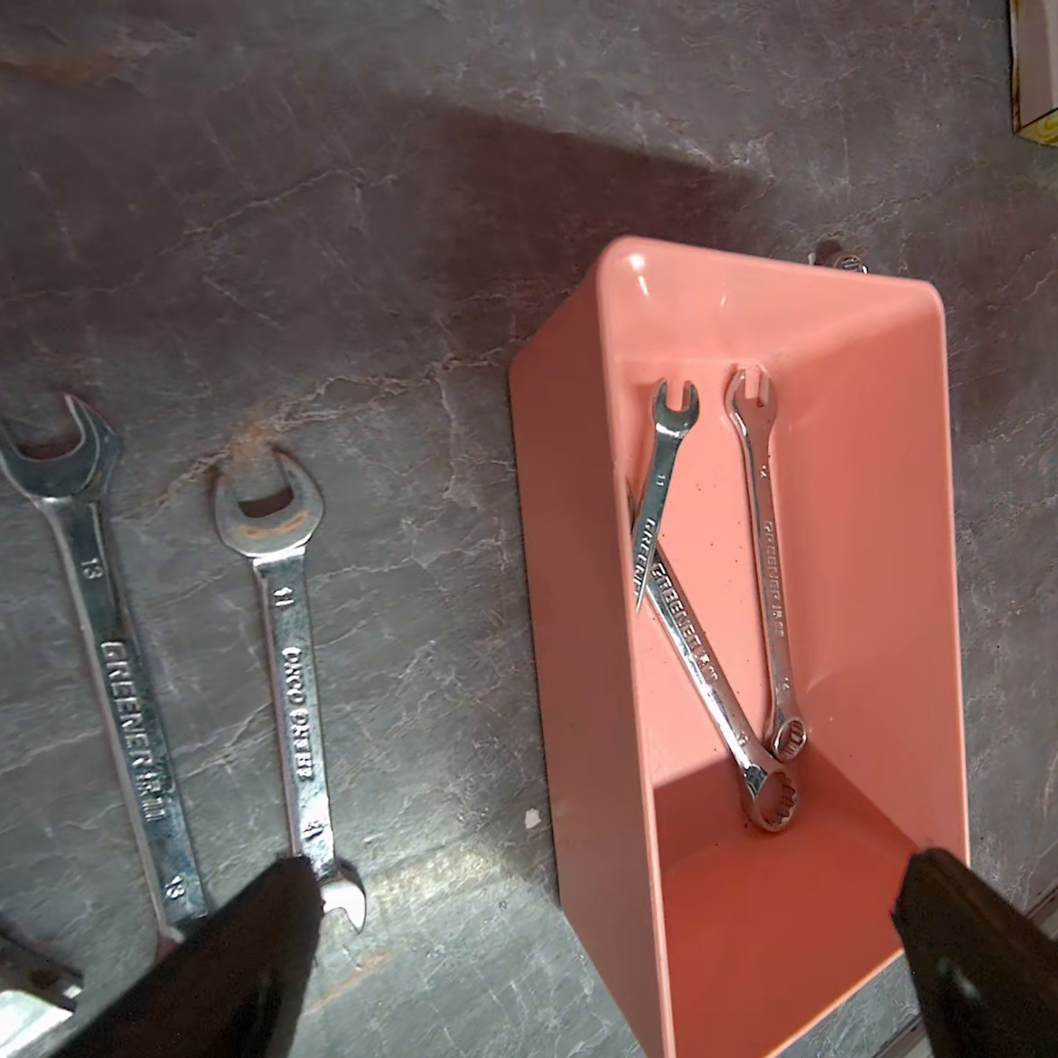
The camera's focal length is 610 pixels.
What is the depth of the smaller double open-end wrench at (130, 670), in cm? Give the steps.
True size ≈ 12.4 cm
Opposite edges: (59, 455), (204, 892)
Size in the image = √((204 - 59)² + (892 - 455)²) = 460 px
Distance = focal length × true size / size in the image = 610 × 12.4 / 460 = 16.4 cm
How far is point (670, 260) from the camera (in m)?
0.163
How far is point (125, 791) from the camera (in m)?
0.170
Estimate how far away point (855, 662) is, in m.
0.279
